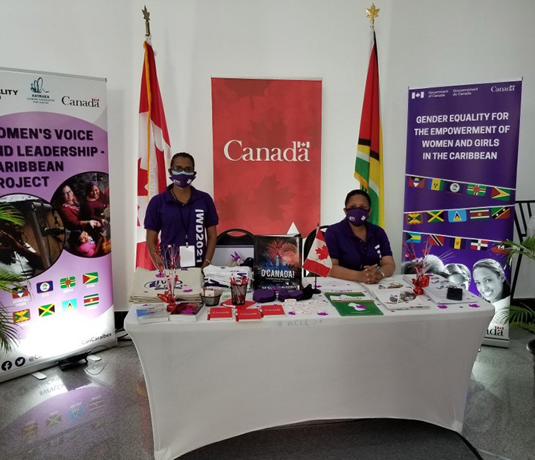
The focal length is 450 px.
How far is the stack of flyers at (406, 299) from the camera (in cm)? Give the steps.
Edge pixels: (378, 300), (427, 299)
Real span ≈ 25.1 cm
Span in the image = √((427 - 378)² + (300 - 299)²) = 49 px
Depth = focal length × real span / span in the image = 450 × 25.1 / 49 = 230.5 cm
